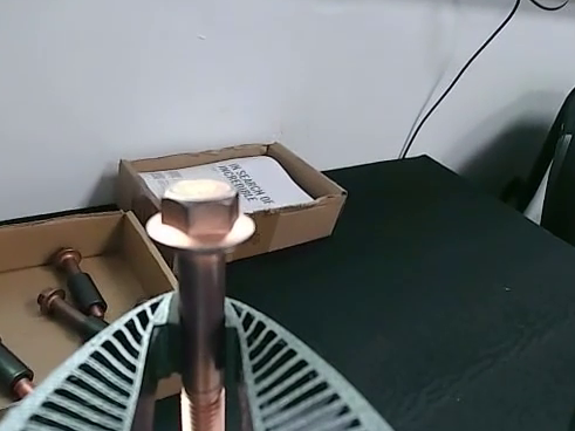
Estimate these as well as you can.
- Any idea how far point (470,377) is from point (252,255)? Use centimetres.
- Between point (470,377) and point (252,255), the distance is 21.9 centimetres.
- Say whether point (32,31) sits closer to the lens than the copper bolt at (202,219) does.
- Nope.
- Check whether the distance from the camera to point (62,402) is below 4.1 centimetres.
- Nope.
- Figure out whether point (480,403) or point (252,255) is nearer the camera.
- In the depth comparison of point (252,255) and point (480,403), the closer one is point (480,403).
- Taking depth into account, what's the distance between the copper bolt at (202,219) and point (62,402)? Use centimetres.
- As the crow flies, the copper bolt at (202,219) to point (62,402) is 4.2 centimetres.
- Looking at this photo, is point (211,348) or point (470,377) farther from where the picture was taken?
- Measured from the camera, the farther of point (211,348) and point (470,377) is point (470,377).
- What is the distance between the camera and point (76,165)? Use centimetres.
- The estimated depth of point (76,165) from the camera is 46.8 centimetres.
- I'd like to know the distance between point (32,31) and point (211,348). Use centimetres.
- The 3D distance between point (32,31) and point (211,348) comes to 35.0 centimetres.
